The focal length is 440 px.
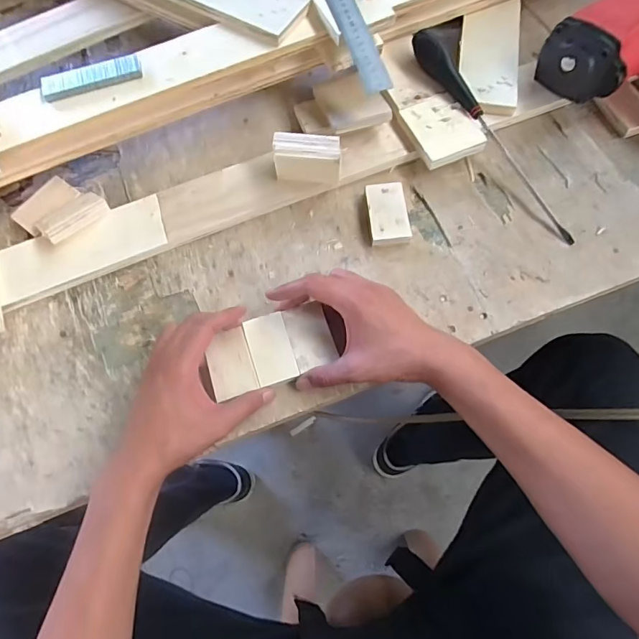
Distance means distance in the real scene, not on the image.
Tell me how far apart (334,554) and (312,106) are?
1005 mm

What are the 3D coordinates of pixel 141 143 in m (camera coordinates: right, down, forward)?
(-0.242, -0.239, 0.603)

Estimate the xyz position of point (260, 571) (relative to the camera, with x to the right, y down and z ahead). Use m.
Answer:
(-0.143, 0.616, 1.086)

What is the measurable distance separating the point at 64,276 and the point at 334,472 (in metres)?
0.845

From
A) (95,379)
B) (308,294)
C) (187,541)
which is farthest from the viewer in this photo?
(187,541)

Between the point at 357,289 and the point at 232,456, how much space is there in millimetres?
974

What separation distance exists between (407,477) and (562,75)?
0.955m

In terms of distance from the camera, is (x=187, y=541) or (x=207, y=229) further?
(x=187, y=541)

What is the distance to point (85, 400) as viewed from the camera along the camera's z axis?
1.637 ft

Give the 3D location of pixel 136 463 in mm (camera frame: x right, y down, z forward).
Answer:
(-161, 127, 391)

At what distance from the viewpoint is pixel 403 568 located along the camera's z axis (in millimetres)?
552

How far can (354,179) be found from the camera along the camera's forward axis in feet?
1.797

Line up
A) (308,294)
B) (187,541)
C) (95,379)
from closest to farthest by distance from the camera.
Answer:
(308,294)
(95,379)
(187,541)

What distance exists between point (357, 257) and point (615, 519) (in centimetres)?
33.8

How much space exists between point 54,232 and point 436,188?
0.462 m

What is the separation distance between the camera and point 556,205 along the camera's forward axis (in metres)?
0.529

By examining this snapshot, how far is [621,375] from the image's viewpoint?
1.980 feet

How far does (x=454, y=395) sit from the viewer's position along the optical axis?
39.1cm

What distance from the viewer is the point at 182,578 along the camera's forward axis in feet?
3.601

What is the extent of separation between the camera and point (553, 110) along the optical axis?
1.922 feet

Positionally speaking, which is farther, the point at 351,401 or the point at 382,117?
the point at 351,401

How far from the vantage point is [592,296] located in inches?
19.17

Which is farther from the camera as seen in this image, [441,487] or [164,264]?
[441,487]
